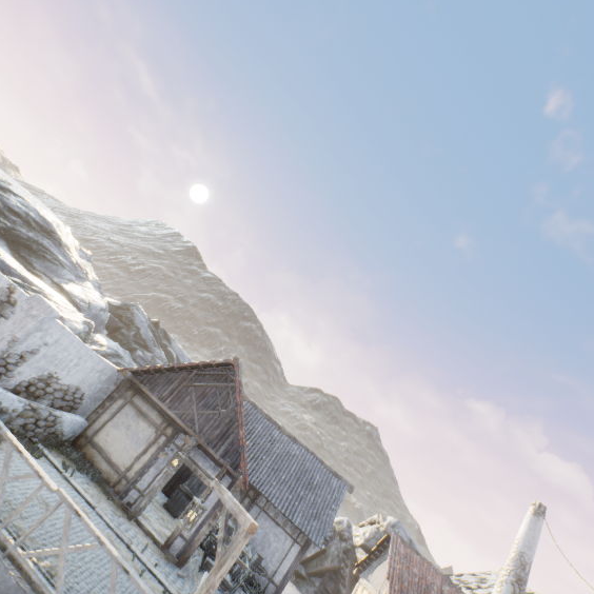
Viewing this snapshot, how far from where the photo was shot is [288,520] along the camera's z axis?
51.6ft

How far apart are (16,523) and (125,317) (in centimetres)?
2581

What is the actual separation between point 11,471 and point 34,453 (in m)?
1.54

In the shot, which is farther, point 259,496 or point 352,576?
point 352,576

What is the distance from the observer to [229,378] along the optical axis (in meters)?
13.0

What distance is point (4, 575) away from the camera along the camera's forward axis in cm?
544

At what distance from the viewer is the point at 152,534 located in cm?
1079

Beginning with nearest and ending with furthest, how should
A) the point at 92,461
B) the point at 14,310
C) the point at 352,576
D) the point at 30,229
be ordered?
the point at 14,310, the point at 92,461, the point at 30,229, the point at 352,576

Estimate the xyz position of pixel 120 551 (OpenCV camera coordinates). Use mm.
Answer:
(-4654, 6670, 8716)

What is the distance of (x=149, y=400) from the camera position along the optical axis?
12.5 meters

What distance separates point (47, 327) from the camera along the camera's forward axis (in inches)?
357

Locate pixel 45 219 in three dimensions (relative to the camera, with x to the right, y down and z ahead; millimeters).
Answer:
(-17040, -5206, 21901)

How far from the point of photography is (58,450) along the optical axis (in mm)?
10866

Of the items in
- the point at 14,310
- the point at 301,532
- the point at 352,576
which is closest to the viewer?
the point at 14,310

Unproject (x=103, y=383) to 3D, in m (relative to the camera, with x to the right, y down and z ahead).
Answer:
(-7.20, 3.23, 12.20)

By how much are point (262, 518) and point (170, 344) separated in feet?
68.4

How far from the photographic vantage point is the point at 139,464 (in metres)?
11.6

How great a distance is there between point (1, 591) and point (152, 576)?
452 cm

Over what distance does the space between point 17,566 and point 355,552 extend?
24.1 metres

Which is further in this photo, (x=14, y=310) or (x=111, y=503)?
(x=111, y=503)

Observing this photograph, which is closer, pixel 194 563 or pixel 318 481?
pixel 194 563

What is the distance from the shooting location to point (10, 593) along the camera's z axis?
5362mm

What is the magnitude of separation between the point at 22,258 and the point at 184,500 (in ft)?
53.5
